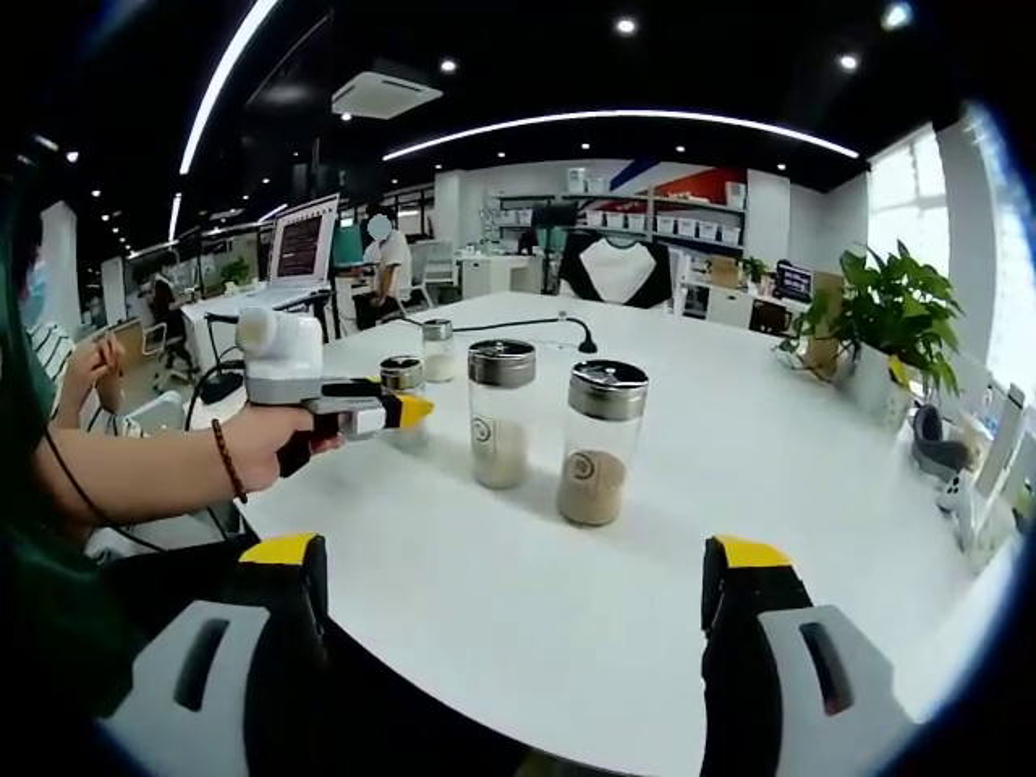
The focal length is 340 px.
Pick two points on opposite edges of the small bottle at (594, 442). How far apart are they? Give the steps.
Real span ~ 4.9 cm
Edge pixels: (565, 437), (634, 449)
Span in the image = sqrt((634 - 565)**2 + (449 - 437)**2) = 70 px
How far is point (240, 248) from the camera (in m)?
4.342
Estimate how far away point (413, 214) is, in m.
5.606
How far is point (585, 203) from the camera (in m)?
4.818
